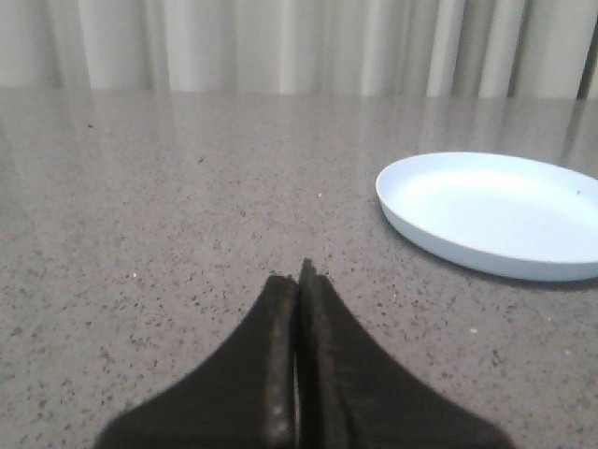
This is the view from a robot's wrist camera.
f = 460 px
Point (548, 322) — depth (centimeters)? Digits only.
24.2
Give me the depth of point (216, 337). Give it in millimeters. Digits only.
226
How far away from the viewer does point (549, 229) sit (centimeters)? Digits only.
33.4
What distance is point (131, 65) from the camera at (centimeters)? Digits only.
74.1
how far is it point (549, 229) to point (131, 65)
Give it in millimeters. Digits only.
654
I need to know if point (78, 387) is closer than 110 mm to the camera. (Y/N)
N
